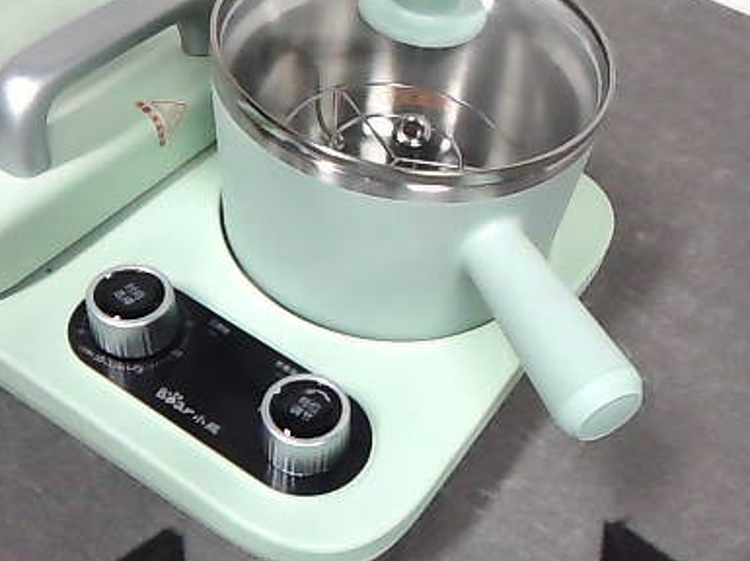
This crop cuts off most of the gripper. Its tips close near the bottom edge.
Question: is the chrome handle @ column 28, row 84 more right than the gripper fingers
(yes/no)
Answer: no

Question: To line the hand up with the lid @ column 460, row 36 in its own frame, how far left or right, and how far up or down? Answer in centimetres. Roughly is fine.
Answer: You'd move 3 centimetres right and 6 centimetres up.

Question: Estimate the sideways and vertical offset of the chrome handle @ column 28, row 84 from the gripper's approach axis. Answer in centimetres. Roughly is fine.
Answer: Go 14 centimetres left and 4 centimetres up.

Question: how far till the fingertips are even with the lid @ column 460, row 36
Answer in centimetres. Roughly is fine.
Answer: It's 24 centimetres.

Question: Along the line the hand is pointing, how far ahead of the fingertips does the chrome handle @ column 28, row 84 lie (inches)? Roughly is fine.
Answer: 10 inches forward.

